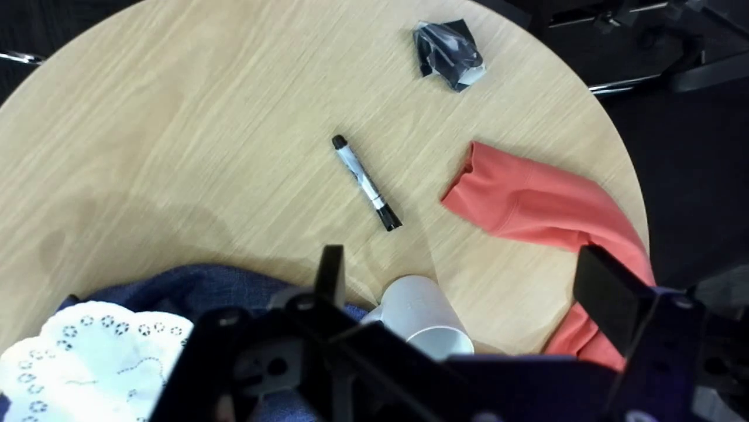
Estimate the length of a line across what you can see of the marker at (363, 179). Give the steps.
True size ≈ 13.1 cm
Edges: (335, 136), (395, 228)
Apparent size = √((395 − 335)² + (228 − 136)²) = 110 px
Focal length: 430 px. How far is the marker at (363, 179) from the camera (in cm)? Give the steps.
Distance from the camera = focal length × true size / apparent size = 430 × 13.1 / 110 = 51.2 cm
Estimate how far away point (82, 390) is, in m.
0.443
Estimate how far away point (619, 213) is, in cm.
56.2
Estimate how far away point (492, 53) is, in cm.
48.3
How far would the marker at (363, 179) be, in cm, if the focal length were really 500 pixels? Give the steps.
Distance from the camera = focal length × true size / apparent size = 500 × 13.1 / 110 = 59.5 cm
